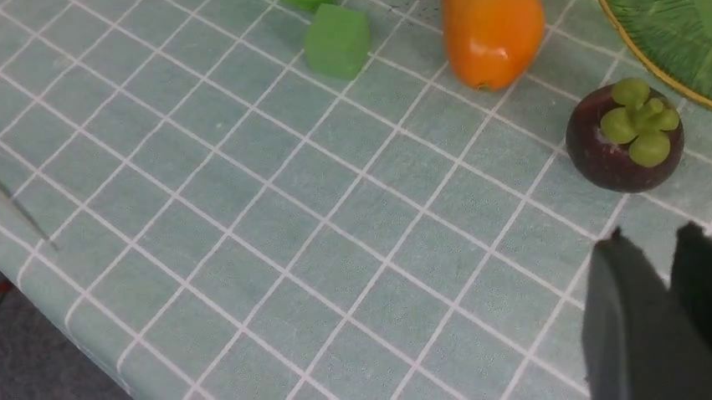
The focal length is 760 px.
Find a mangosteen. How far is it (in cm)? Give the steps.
Location: (625, 126)
Endpoints: (575, 167), (676, 109)
Size in pixels = √((676 - 575)² + (167 - 109)²) = 116 px
True size ≈ 6.4 cm
Distance from the camera = focal length · true size / size in pixels = 760 · 6.4 / 116 = 41.9 cm
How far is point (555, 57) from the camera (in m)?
0.516
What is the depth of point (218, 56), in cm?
55.9
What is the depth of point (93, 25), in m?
0.593
